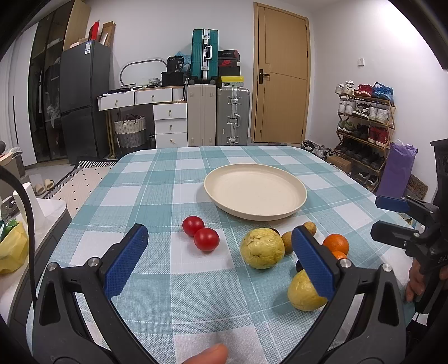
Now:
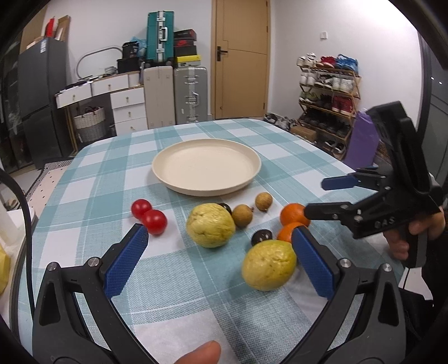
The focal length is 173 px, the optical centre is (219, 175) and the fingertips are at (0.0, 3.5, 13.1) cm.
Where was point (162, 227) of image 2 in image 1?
[214, 245]
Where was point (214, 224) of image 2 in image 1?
[270, 248]
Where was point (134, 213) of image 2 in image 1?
[186, 228]
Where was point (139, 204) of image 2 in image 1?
[192, 220]
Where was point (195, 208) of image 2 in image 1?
[251, 231]
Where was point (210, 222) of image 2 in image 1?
[266, 245]
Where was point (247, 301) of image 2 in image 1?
[287, 319]
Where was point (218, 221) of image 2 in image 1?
[273, 245]
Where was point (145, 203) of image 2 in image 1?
[198, 221]
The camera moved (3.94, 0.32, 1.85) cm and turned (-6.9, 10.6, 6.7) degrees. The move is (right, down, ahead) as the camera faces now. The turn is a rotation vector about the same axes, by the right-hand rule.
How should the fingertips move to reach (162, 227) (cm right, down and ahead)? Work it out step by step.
In image 1: (214, 245)
Lens distortion: too large to triangulate
Estimated depth ≈ 22.8 cm
Right of the camera ≈ -8.1 cm
Down from the camera ≈ 7.3 cm
From the fingertips = (right, down, depth) - fingertips = (-8.1, 7.3, 22.8) - (0.0, 3.5, 13.1) = (-8.1, 3.8, 9.7) cm
Between the fingers? no
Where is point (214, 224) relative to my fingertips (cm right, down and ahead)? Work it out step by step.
In image 1: (270, 248)
Lens distortion: too large to triangulate
Estimated depth ≈ 19.3 cm
Right of the camera = (x - centre x) · depth / focal length = (214 - 219) · 19.3 / 173 = -0.6 cm
Down from the camera = (y - centre y) · depth / focal length = (224 - 175) · 19.3 / 173 = 5.5 cm
From the fingertips = (right, down, depth) - fingertips = (-0.6, 5.5, 19.3) - (0.0, 3.5, 13.1) = (-0.6, 2.0, 6.2) cm
Between the fingers? no
